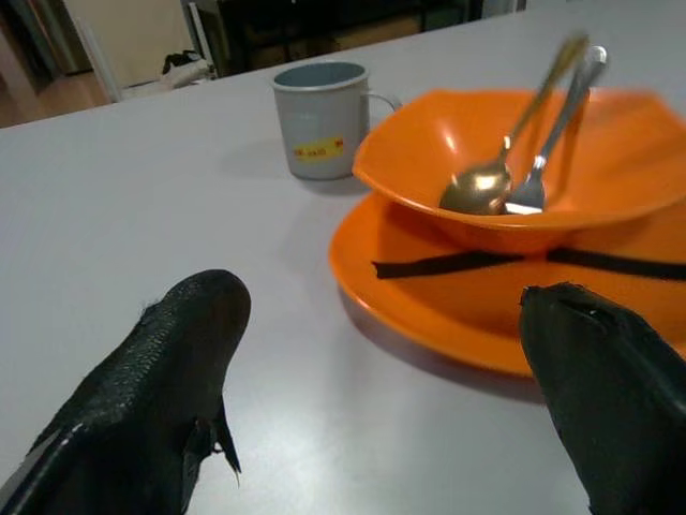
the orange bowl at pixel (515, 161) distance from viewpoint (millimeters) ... 298
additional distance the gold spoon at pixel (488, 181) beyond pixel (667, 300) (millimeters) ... 58
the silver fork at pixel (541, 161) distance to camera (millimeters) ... 265
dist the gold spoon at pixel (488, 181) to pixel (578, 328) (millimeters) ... 206
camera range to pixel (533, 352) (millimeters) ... 97
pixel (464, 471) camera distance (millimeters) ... 159
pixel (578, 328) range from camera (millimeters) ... 76
